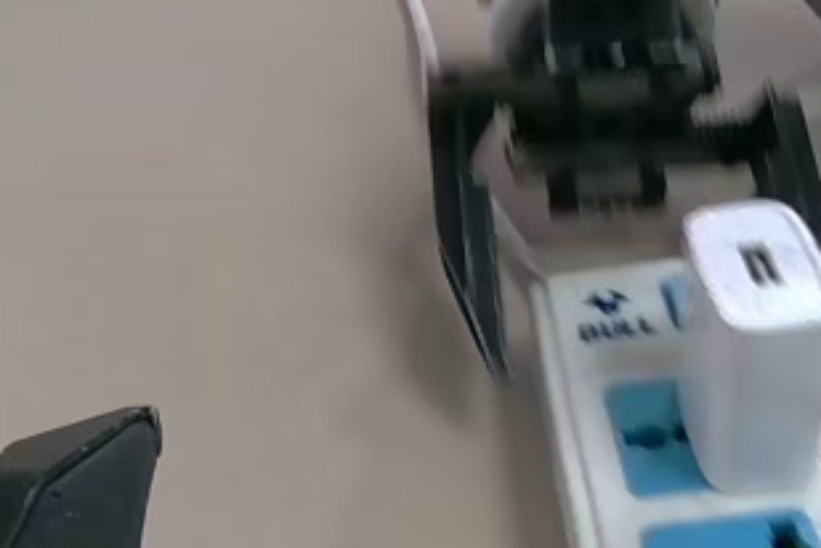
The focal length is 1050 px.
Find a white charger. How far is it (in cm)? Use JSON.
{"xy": [763, 315], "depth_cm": 19.7}
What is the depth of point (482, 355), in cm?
28.9
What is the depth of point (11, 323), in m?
0.356
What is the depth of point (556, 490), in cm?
27.1
